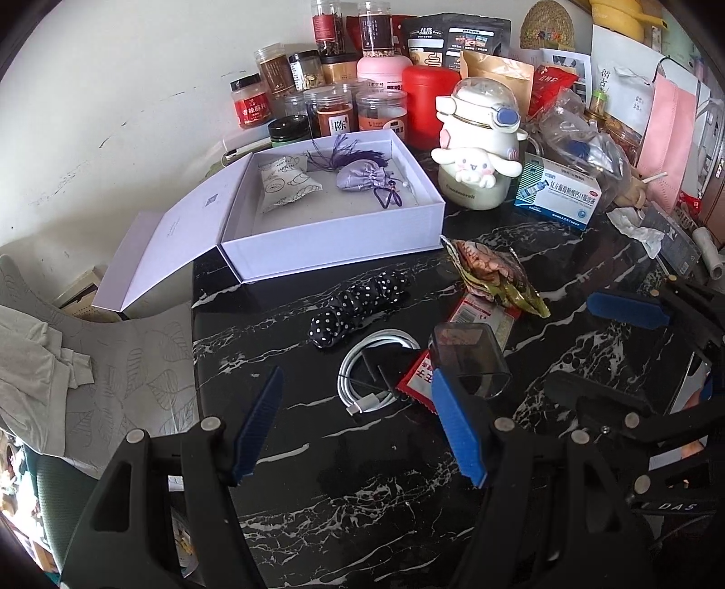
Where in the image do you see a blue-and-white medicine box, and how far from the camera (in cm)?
(558, 195), 28.9 cm

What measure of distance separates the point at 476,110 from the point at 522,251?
6.67 inches

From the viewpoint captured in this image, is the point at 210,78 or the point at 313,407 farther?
the point at 210,78

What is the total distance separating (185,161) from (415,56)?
543mm

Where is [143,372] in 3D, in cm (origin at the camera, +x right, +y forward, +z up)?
(-55.0, 53.4, -20.6)

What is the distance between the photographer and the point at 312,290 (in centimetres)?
27.8

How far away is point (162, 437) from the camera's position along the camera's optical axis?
65 millimetres

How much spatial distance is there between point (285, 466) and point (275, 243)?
199 mm

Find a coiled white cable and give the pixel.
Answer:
(376, 376)

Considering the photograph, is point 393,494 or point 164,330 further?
point 164,330

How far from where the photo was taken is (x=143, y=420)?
18.07 inches

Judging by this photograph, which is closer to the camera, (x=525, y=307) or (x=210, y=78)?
(x=525, y=307)

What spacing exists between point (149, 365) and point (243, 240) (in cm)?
56.9

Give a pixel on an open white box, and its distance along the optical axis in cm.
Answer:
(335,240), 26.8 cm

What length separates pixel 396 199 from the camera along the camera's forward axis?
1.069 feet

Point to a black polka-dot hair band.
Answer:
[363,303]

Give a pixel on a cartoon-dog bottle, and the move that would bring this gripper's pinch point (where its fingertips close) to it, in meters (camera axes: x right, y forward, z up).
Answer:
(476,154), offset (0.126, 0.122, 0.182)

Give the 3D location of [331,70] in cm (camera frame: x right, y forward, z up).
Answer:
(-5.2, 41.8, 43.6)

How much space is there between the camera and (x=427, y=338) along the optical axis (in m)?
0.235

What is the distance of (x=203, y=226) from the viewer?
28.4 centimetres

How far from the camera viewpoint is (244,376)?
0.227 meters

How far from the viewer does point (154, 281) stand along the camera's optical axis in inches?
10.79

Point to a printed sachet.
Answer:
(286,183)
